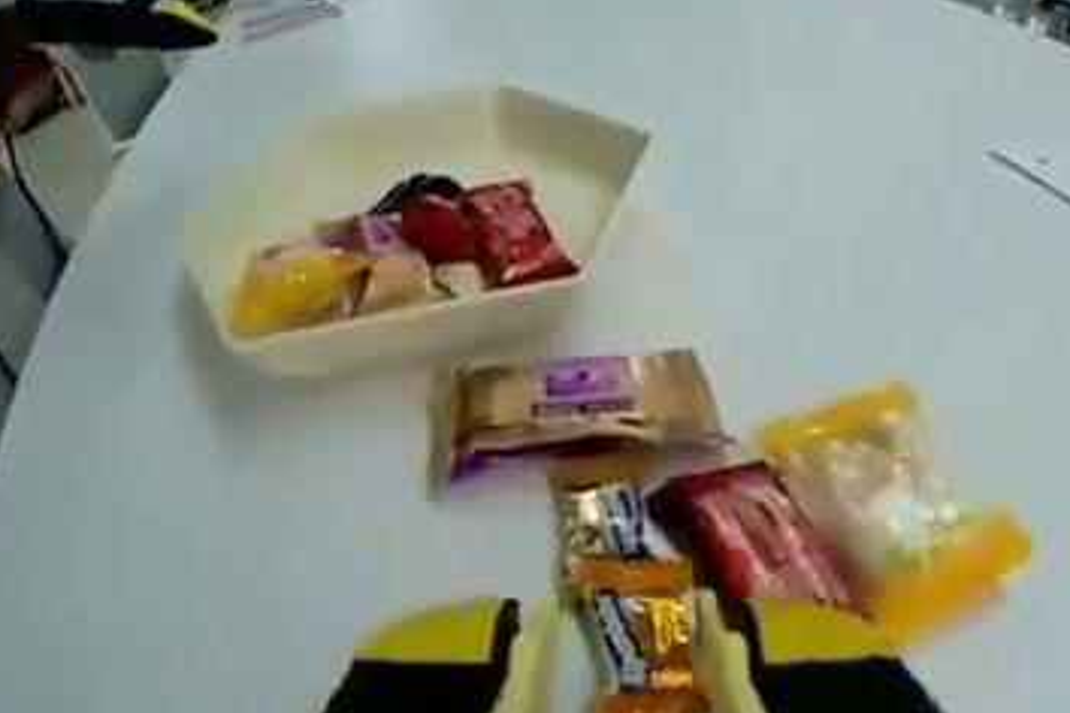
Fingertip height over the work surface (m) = 0.022
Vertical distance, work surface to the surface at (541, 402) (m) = 0.018
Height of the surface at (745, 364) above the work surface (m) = 0.000
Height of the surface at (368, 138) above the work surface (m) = 0.019
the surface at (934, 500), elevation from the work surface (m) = 0.020
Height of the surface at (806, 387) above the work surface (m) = 0.000
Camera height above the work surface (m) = 0.146
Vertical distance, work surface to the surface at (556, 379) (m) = 0.020
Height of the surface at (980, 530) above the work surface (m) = 0.017
